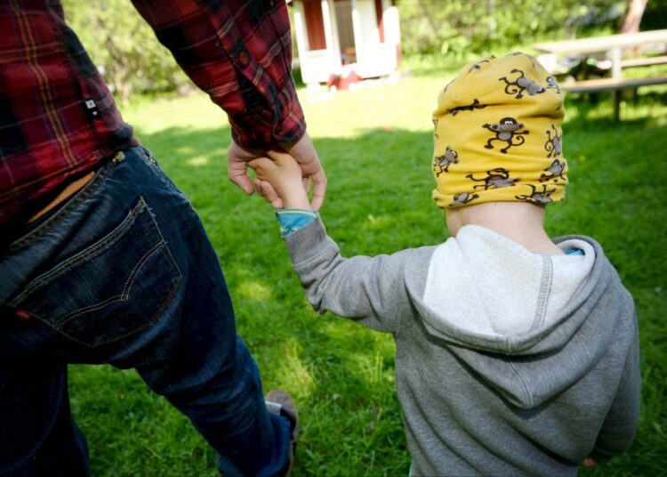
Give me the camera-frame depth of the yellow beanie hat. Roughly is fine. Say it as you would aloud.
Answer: eight hundred thirty-six millimetres
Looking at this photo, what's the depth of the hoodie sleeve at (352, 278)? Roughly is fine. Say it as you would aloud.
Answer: eight hundred eighty-eight millimetres
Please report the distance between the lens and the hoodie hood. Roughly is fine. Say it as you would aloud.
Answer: seven hundred eighty-seven millimetres
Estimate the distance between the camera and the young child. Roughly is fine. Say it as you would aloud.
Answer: seven hundred eighty-nine millimetres
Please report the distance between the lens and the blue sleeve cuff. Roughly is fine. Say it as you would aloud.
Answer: nine hundred twenty-seven millimetres
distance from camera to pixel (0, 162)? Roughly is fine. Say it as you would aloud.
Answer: seven hundred nineteen millimetres
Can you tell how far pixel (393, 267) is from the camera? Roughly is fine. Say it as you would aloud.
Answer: eight hundred sixty millimetres
